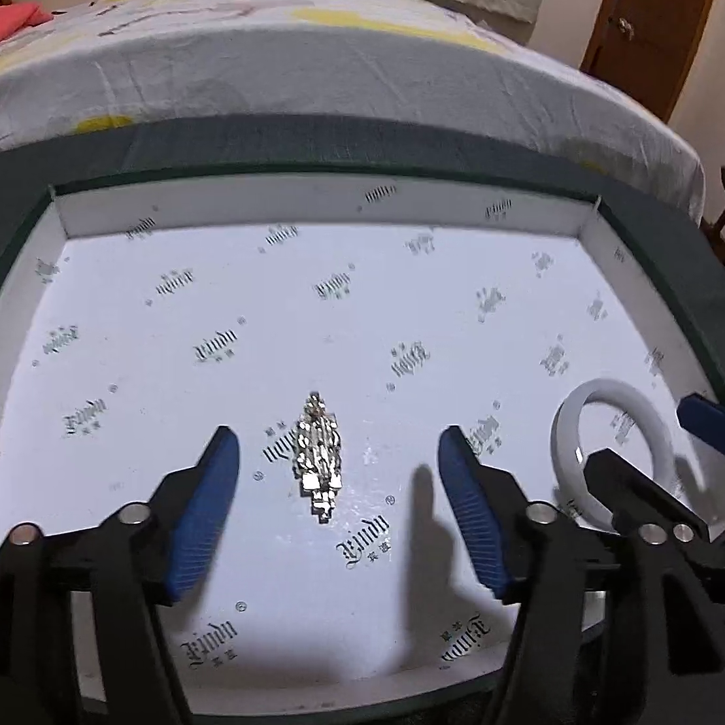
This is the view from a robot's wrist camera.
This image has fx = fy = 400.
Looking at this photo, what's the depth of the silver brooch at 315,465? A rough figure will do. The camera is 5 inches from the silver brooch at 315,465.
